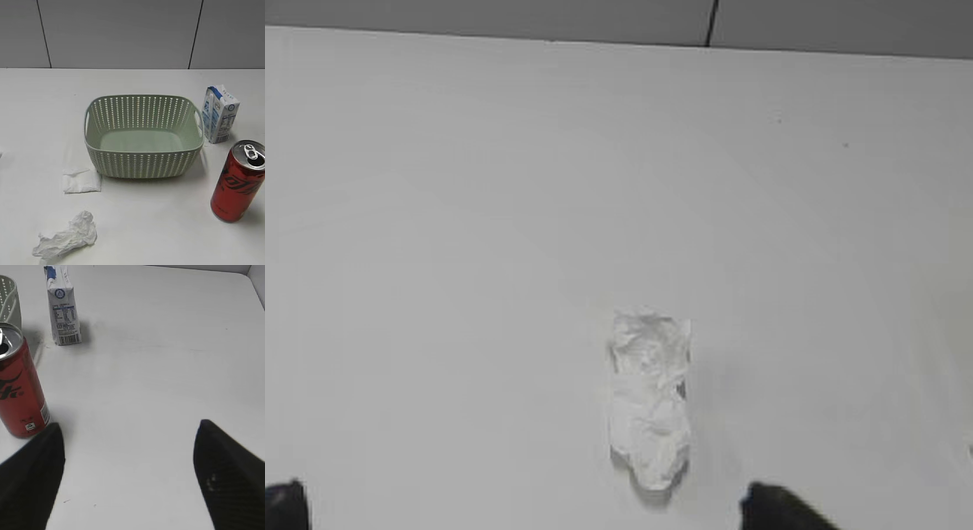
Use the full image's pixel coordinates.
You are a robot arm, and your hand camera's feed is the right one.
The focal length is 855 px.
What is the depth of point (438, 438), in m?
0.405
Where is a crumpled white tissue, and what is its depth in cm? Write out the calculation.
Pixel: (647, 398)
Edge pixels: (609, 403), (686, 403)
Span in the image = 686 − 609 = 77 px
Physical span ≈ 3.6 cm
Depth = focal length × physical span / span in the image = 855 × 3.6 / 77 = 40.0 cm
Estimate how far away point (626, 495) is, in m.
0.385
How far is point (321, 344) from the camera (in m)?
0.445
